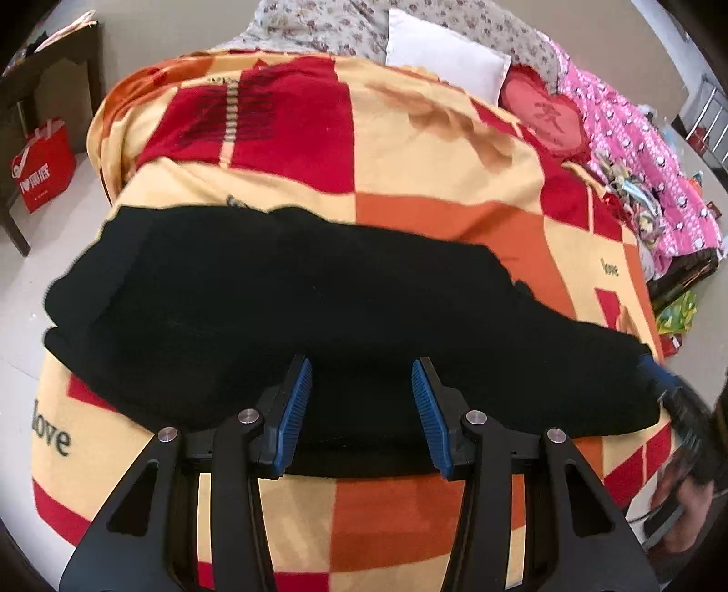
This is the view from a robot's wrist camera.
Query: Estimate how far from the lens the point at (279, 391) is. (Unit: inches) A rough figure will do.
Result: approx. 4 in
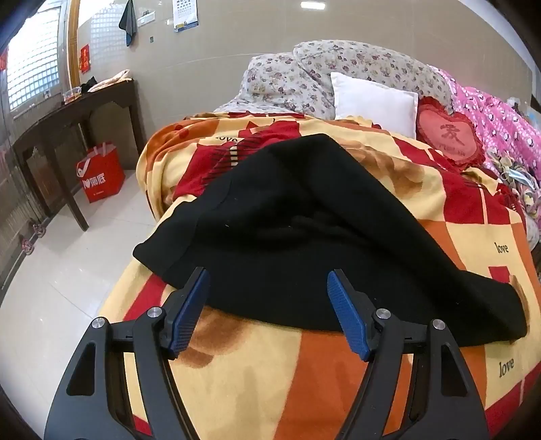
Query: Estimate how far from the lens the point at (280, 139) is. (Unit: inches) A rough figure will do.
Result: approx. 14 in
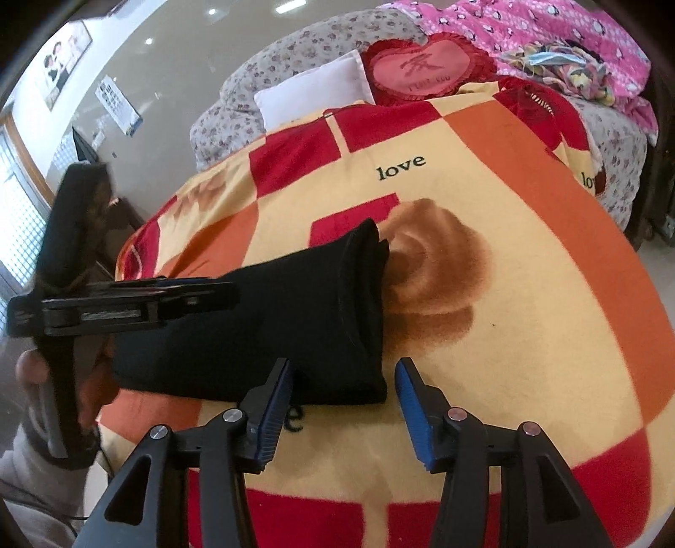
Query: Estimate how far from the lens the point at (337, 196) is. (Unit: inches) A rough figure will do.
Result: approx. 10 in
